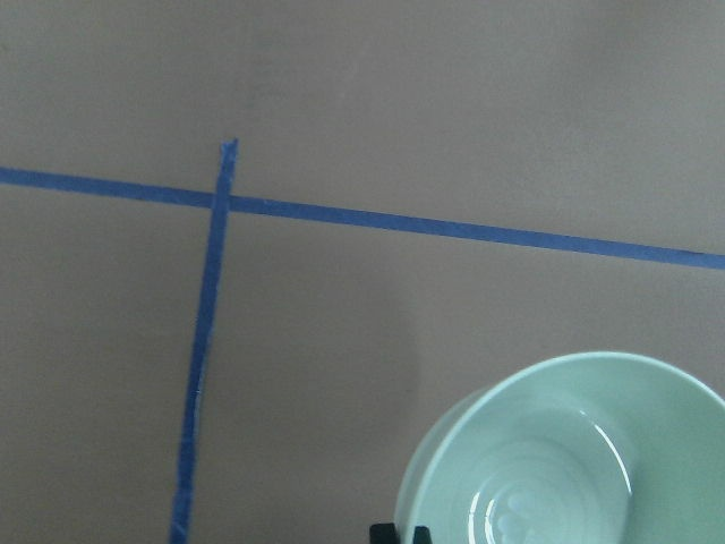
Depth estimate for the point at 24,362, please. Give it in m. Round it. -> Around 0.28 m
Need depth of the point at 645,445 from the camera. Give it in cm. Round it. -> Around 22 cm
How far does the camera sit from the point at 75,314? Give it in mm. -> Around 285 mm
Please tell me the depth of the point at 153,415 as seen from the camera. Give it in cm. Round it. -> Around 28 cm
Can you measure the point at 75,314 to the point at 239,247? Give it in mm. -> Around 94 mm
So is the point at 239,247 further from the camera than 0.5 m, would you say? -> No
